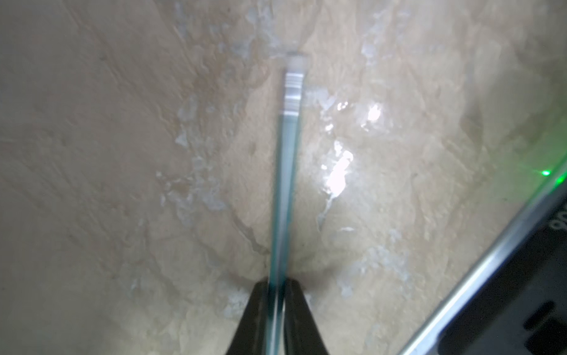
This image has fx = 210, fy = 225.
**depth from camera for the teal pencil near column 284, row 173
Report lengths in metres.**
From the viewpoint of this photo, the teal pencil near column 284, row 173 is 0.078 m away.

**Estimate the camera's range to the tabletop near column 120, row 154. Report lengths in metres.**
In this image, the depth of the tabletop near column 120, row 154 is roughly 0.075 m.

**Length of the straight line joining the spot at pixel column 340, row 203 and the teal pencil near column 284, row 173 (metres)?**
As the crow flies, the spot at pixel column 340, row 203 to the teal pencil near column 284, row 173 is 0.025 m.

